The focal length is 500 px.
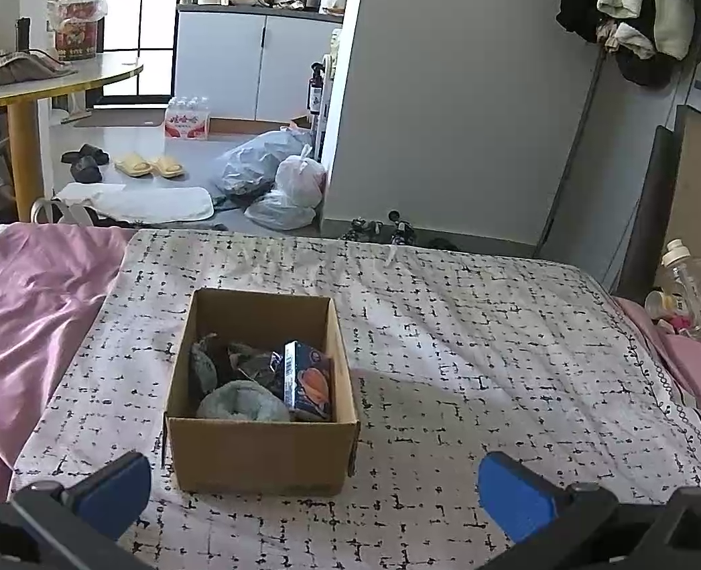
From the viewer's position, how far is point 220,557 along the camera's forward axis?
0.351 m

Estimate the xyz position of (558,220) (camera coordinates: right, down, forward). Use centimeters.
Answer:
(84.2, -27.3, 189.8)

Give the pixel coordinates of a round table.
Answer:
(21, 91)

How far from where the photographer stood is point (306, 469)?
399mm

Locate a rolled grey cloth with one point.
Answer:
(242, 402)

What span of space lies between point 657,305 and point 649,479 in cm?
54.6

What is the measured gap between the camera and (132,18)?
8.806 feet

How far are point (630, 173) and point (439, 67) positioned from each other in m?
0.733

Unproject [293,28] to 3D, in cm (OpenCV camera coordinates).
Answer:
(-28.9, -141.6, 248.2)

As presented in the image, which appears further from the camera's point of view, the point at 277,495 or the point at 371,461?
the point at 371,461

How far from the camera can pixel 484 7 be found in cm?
146.3

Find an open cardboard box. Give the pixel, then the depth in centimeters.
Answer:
(255, 457), 38.5 centimeters

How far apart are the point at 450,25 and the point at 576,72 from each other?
519 millimetres

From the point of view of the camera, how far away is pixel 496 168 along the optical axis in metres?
1.819

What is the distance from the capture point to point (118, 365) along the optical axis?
53.5 cm

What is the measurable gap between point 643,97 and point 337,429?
1.605m

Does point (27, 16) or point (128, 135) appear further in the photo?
point (128, 135)

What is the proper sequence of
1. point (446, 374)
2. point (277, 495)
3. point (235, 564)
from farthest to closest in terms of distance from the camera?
point (446, 374) > point (277, 495) > point (235, 564)

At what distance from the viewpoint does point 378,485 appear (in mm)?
457

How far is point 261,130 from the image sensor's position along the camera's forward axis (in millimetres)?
2737
